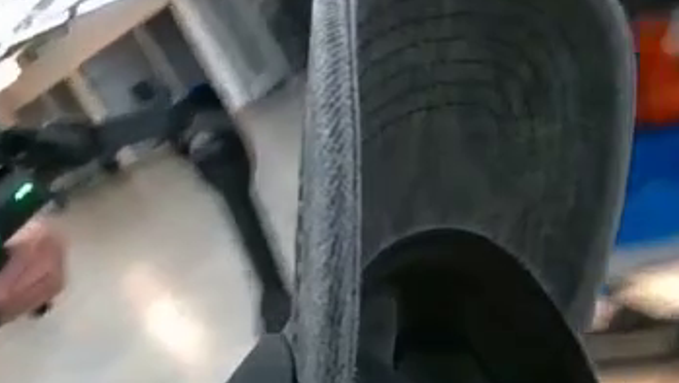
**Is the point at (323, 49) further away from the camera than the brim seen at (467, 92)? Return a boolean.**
false

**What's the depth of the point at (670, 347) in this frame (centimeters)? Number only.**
69.5

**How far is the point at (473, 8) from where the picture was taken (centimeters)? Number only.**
15.0

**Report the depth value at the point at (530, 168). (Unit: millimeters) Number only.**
169

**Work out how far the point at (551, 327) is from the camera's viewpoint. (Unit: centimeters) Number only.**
15.4

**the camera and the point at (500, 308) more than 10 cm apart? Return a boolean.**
true

